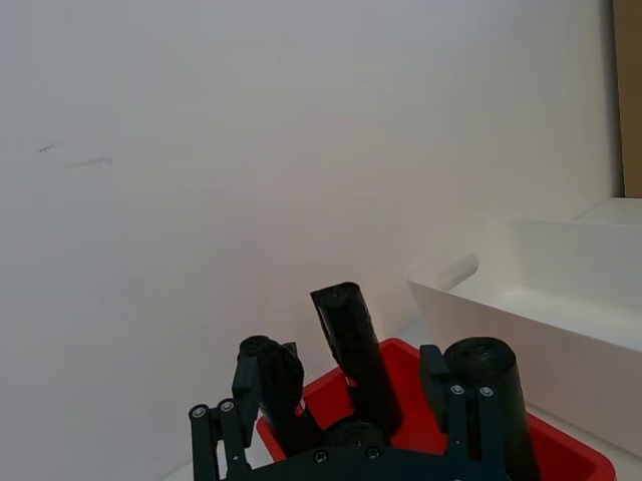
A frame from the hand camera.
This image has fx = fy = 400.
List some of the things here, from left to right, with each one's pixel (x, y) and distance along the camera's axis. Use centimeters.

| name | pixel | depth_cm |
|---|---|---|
| black cylinder | [281, 373] | 34.4 |
| black cylinder | [346, 324] | 36.8 |
| black cylinder | [475, 363] | 23.3 |
| red plastic bin | [562, 457] | 28.2 |
| white plastic bin | [566, 297] | 51.5 |

